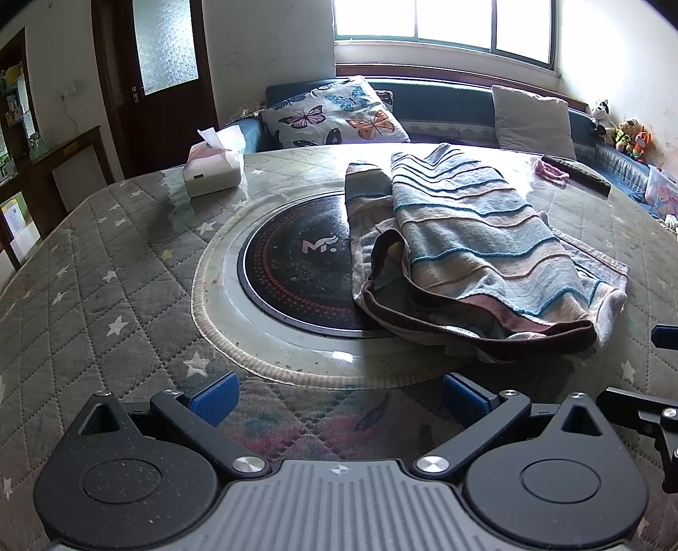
[request] Give the pixel coordinates of a round black hotplate.
[reply] (297, 271)
[request] Measure how far the surface at (558, 318) and the quilted table at (106, 271) are from each other. In m, please.
[reply] 0.441 metres or so.
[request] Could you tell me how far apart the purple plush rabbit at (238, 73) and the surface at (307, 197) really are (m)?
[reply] I can't find the purple plush rabbit in this picture.
